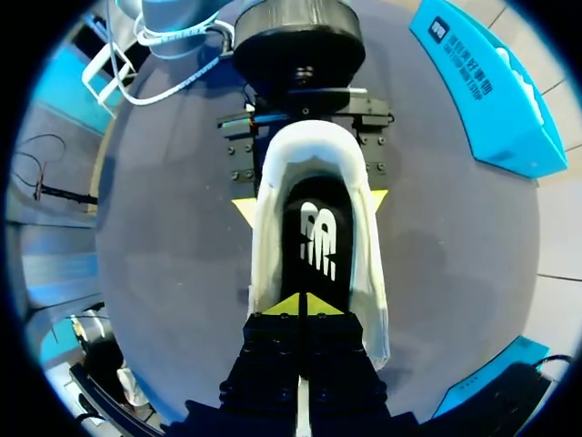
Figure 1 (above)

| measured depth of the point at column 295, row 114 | 4.8 in |
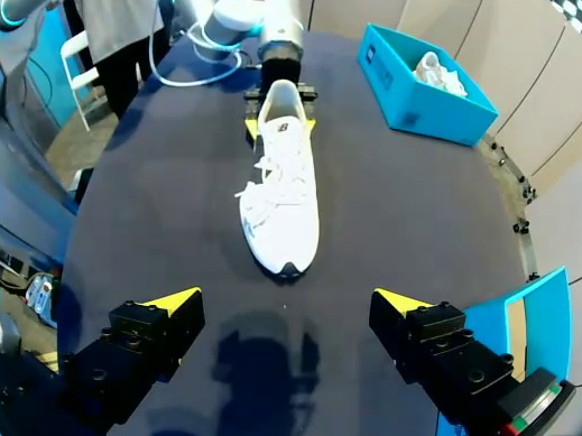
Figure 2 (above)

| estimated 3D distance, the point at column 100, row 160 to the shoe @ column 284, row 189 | 16.4 in |
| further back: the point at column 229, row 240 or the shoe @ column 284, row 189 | the point at column 229, row 240 |
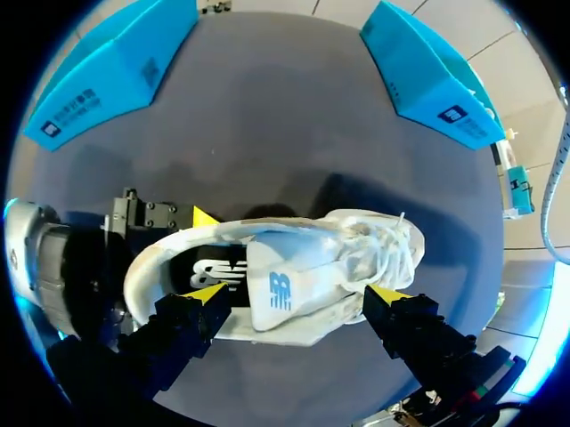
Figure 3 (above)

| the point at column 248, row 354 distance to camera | 7.3 in |
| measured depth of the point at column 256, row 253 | 4.7 in |
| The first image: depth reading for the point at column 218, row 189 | 7.5 in |
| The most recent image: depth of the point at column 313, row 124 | 8.9 in |
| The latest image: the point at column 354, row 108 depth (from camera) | 9.7 in |
